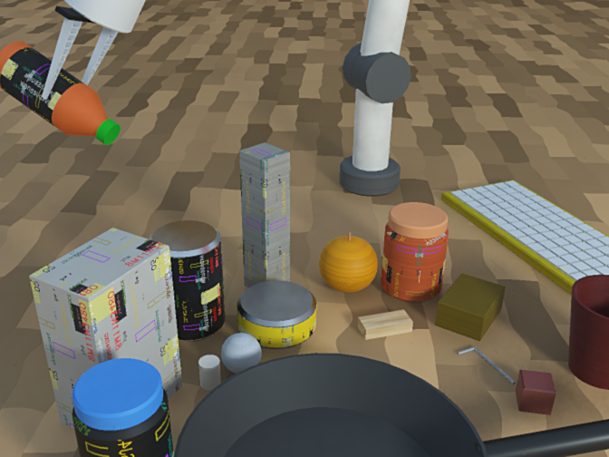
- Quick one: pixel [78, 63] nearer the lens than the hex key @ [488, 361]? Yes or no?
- no
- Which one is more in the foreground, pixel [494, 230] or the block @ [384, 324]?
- Going with the block @ [384, 324].
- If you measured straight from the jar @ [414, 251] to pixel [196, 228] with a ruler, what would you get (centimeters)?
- Estimated: 23.8 centimeters.
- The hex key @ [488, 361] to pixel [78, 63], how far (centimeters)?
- ~139.6 centimeters
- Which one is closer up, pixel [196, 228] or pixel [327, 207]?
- Pixel [196, 228], it seems.
